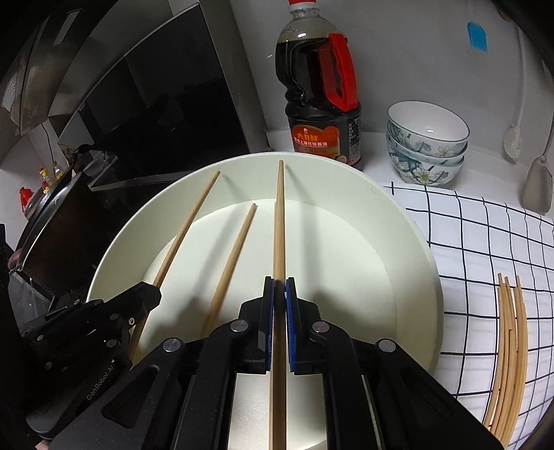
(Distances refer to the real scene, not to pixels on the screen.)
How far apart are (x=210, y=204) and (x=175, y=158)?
0.704 feet

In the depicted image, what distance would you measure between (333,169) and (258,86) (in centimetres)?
24.4

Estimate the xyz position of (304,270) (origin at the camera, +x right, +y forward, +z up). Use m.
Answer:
(0.022, 0.182, -0.029)

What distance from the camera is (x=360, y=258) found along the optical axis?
176mm

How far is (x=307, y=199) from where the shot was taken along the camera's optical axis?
22.1 centimetres

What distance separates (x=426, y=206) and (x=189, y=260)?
0.916ft

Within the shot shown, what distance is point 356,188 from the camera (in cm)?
16.9

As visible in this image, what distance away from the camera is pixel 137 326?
4.48 inches

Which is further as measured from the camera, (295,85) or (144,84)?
(144,84)

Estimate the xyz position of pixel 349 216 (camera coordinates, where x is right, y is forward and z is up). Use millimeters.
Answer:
(67, 193, 18)

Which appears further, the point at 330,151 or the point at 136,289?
the point at 330,151

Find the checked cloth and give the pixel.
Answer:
(485, 242)

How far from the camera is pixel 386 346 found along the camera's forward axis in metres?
0.064

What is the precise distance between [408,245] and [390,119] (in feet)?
0.571

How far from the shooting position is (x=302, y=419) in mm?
105

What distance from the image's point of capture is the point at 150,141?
1.158 ft

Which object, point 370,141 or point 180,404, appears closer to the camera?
point 180,404

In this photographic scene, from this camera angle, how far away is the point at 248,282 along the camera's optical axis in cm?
18.4
